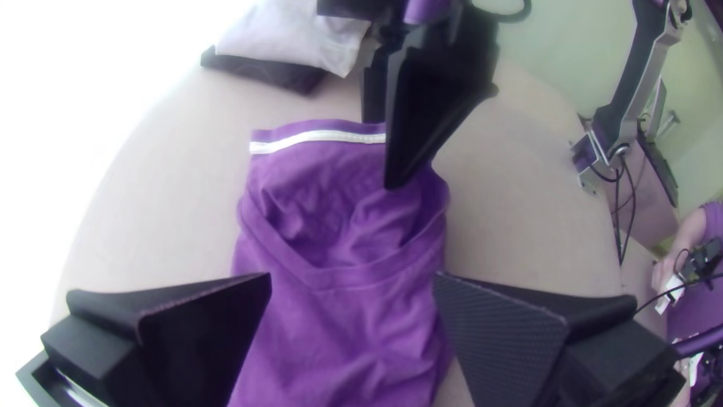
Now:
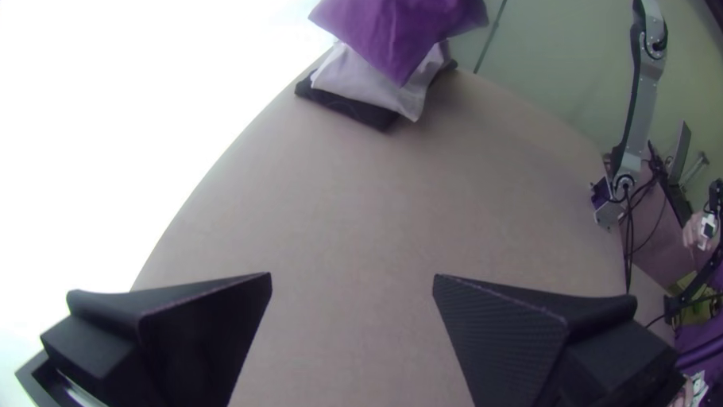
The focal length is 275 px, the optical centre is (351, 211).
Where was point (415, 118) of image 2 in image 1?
[344, 72]
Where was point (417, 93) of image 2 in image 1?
[346, 43]
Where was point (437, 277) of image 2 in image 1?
on the gripper
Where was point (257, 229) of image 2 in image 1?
[150, 243]
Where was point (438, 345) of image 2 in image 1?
hidden
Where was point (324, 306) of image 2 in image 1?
hidden
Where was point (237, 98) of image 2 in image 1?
[140, 82]
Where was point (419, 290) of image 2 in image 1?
hidden
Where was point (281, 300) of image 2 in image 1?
hidden
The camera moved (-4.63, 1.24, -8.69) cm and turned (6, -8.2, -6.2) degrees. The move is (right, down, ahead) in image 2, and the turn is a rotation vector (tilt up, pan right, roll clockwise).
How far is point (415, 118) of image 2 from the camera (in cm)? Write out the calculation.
Same point in image 1: (344, 72)
Lens distortion: too large to triangulate
Estimated depth ~ 38.7 cm
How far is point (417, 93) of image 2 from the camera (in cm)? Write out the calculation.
Same point in image 1: (346, 43)
Lens distortion: too large to triangulate
Estimated depth ~ 41.2 cm
